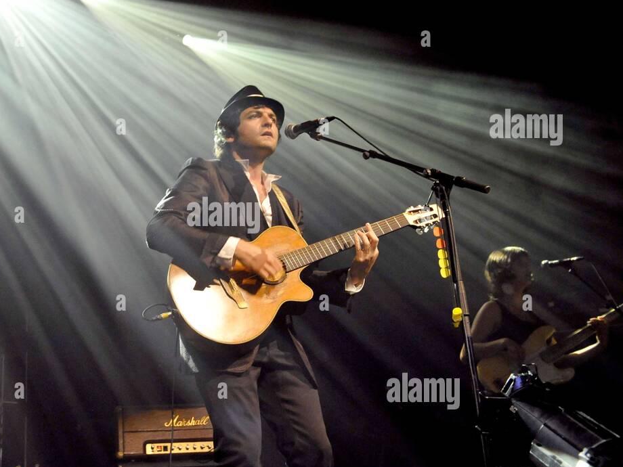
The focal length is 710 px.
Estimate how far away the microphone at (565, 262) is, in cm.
487.9
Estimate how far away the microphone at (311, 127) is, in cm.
364.0
